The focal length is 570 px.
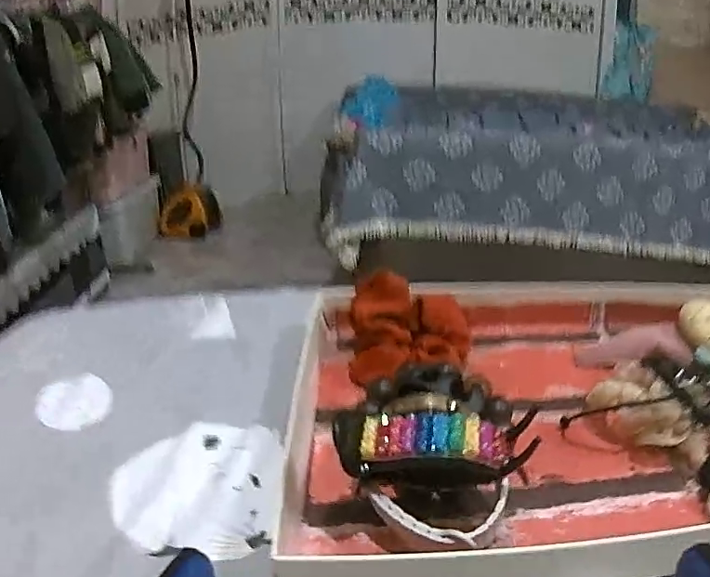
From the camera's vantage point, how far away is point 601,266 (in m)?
1.594

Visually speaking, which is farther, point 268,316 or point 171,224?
point 171,224

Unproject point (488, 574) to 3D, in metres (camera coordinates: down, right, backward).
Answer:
(0.112, 0.051, -0.201)

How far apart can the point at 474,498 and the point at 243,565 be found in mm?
111

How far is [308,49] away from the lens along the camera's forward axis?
3.287 m

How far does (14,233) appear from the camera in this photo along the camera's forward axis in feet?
5.571

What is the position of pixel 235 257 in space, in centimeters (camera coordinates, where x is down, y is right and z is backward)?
(-16.1, -59.1, -279.7)

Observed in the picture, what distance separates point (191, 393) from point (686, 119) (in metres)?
3.552

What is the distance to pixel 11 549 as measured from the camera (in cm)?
24.0

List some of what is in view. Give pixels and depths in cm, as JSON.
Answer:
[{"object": "tray", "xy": [590, 571], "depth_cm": 20.0}]

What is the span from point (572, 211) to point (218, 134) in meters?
2.556

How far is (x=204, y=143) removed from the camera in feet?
11.459

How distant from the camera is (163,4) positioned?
3.146 metres

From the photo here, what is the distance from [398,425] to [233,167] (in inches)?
138.57

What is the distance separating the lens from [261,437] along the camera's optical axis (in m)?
0.318

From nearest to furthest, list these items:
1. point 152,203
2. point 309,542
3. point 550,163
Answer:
point 309,542, point 550,163, point 152,203

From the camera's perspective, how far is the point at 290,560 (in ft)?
0.657
